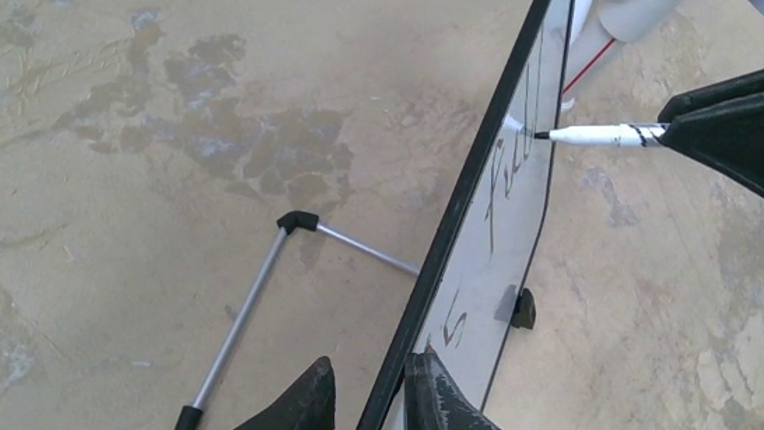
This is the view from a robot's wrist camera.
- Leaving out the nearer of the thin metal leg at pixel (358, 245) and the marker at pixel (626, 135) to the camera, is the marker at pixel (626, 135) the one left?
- No.
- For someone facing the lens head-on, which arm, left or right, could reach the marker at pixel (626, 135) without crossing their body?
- Left.
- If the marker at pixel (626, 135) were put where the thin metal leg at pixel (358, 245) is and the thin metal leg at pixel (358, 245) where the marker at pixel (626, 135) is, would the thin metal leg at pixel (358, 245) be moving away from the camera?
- No.
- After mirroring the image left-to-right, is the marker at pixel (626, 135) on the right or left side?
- Left.
